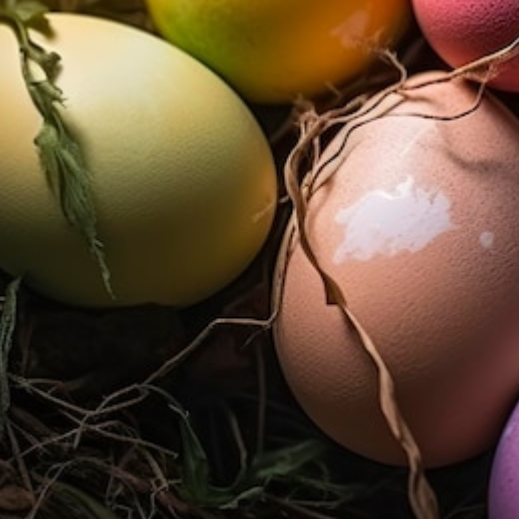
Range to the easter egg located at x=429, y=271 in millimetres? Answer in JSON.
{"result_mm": 317}

